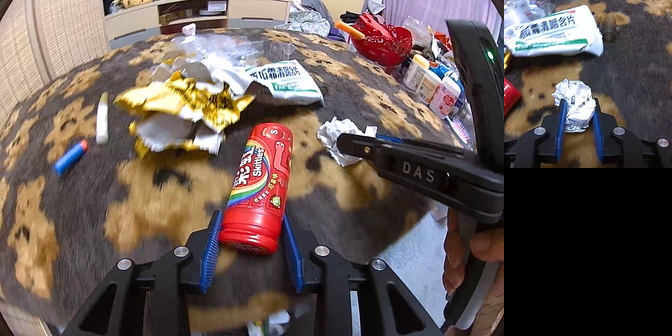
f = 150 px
Along the camera's viewing axis, how much farther is the small olive tube at column 610, row 28 than the crumpled white paper ball at column 576, row 104?
A: 0.11 m B: 0.07 m
B
I'm wondering how far the small olive tube at column 610, row 28 is from the crumpled white paper ball at column 576, row 104.
A: 0.32 m B: 0.12 m C: 0.19 m D: 0.54 m
B
depth from camera for the bear-pattern cloth at column 649, row 54
A: 0.28 m B: 0.15 m
B
Kindly provide the distance between the bear-pattern cloth at column 649, row 54 and the surface at column 554, row 148.
A: 0.07 m B: 0.14 m
B
